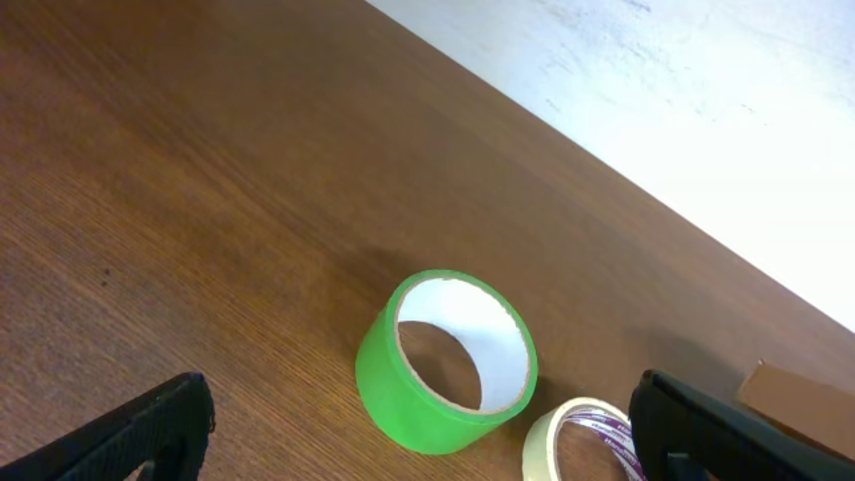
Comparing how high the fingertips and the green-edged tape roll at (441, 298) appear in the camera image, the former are lower.
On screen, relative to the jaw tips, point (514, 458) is lower.
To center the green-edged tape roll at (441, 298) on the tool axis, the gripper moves 8 mm right and 74 mm down.
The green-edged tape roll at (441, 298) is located 167 mm from the end effector's fingertips.
